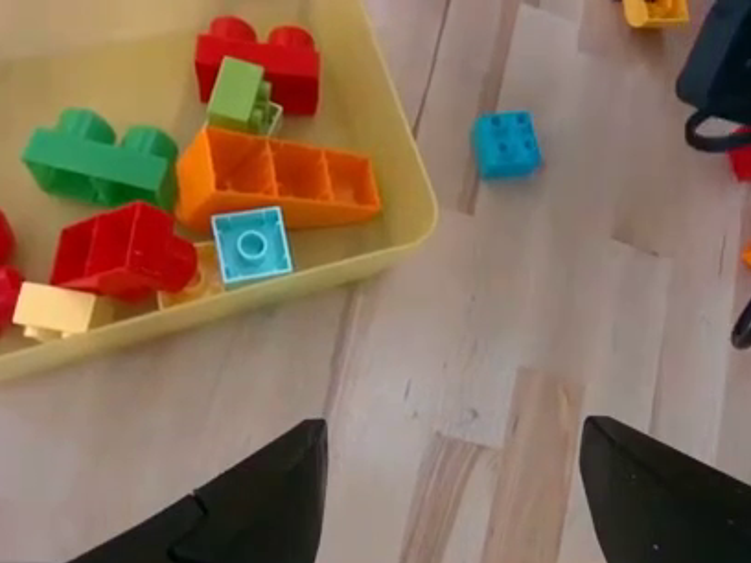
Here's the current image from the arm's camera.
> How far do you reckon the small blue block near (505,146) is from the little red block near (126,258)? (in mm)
212
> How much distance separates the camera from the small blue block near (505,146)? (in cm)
34.3
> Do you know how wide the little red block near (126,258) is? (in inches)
2.6
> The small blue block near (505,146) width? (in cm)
3.7
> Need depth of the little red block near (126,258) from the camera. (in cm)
25.9
